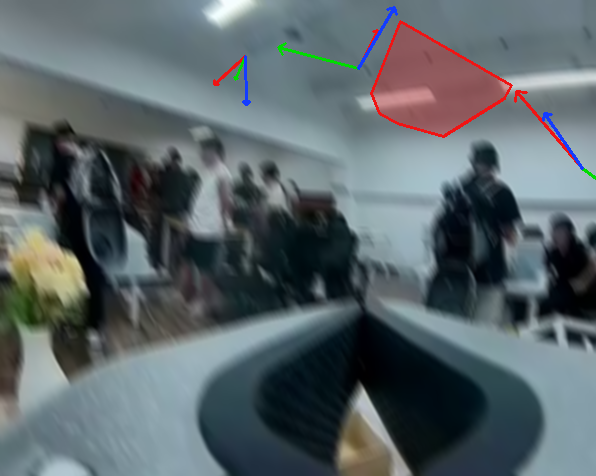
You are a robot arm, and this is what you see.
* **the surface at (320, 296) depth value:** 2.22m
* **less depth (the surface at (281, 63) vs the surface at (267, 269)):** the surface at (267, 269)
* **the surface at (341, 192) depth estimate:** 5.70m
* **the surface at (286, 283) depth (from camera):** 2.75m
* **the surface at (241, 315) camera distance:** 2.84m
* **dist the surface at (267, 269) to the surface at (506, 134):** 4.00m
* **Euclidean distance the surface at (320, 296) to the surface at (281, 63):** 3.71m
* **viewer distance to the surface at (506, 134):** 3.45m
